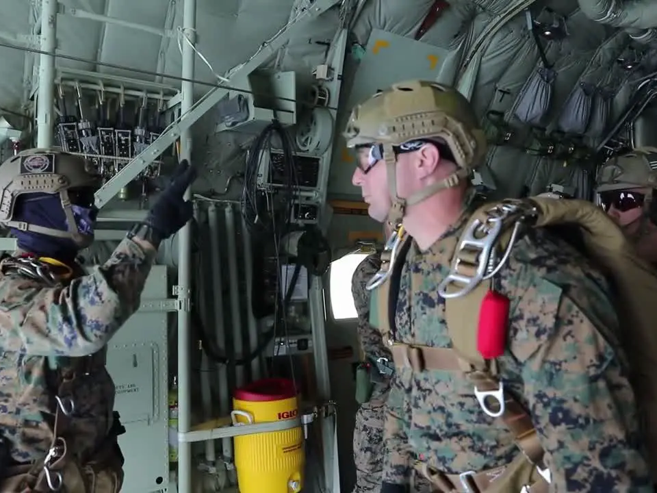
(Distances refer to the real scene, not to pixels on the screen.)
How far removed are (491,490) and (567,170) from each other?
5.63m

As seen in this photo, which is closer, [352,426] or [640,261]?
[640,261]

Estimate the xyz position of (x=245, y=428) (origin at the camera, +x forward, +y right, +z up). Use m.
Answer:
(3.68, -0.52, -1.15)

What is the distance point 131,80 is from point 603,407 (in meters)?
3.42

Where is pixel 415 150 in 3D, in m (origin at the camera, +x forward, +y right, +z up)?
(1.64, 0.25, 0.27)

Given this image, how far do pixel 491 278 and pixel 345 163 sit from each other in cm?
336

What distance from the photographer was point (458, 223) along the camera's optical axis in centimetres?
165

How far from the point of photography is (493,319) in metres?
1.32

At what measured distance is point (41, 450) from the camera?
2.12 metres

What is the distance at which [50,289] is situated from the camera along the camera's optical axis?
6.61 ft

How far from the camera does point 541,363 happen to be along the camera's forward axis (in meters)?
1.31

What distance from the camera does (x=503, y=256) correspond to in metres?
1.38

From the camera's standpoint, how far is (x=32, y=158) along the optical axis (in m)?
2.28

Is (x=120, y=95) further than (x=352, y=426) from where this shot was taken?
No

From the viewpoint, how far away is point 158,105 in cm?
390

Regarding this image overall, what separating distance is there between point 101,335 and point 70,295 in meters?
0.17

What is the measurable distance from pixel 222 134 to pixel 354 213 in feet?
4.26

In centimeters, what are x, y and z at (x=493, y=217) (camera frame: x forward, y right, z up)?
(144, 41, 7)

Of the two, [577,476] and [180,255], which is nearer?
[577,476]

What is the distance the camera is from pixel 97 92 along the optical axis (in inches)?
147

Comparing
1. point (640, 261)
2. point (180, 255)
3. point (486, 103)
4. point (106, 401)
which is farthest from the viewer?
point (486, 103)

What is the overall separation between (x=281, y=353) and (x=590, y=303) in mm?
3189

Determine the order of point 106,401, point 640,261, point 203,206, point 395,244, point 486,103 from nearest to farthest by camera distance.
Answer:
1. point 640,261
2. point 395,244
3. point 106,401
4. point 203,206
5. point 486,103
